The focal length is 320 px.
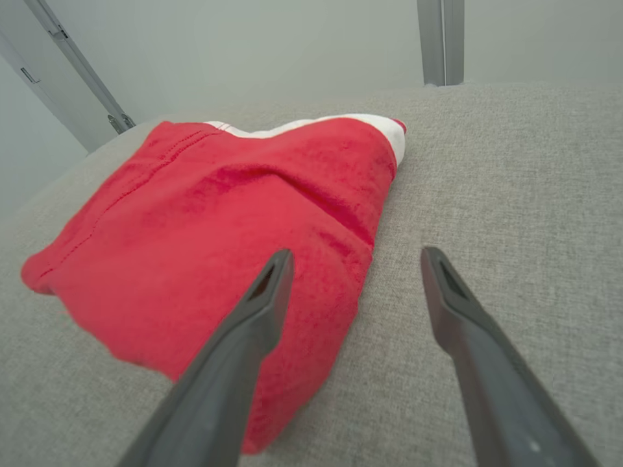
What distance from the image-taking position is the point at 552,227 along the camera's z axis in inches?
5.36

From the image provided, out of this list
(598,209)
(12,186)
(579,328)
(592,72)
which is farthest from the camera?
(12,186)

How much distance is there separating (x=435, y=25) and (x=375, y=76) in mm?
142

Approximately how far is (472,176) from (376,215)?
0.066m

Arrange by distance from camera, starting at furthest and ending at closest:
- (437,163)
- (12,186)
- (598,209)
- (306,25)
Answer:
1. (12,186)
2. (306,25)
3. (437,163)
4. (598,209)

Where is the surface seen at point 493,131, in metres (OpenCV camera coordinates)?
(0.121, -0.068, 0.201)

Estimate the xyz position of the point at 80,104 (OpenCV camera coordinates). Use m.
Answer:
(-0.716, -0.402, 1.047)

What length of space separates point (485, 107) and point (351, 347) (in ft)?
0.680

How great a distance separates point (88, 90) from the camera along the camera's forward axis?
1.063m

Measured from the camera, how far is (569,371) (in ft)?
0.325

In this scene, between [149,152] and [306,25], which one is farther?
[306,25]

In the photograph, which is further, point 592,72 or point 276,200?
point 592,72

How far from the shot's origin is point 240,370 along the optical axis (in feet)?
0.234

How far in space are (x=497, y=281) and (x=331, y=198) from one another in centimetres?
8.0

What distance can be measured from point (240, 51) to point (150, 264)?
71.8cm

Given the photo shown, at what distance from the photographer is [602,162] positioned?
0.500ft

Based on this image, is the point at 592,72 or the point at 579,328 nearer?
the point at 579,328

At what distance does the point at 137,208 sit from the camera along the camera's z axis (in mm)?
158

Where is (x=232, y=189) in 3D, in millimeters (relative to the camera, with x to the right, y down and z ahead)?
(-37, -21, 155)

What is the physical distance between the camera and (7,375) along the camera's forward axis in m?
0.202

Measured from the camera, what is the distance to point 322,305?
0.392 feet

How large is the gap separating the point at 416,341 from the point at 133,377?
0.138 metres

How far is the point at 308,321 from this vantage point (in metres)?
0.115
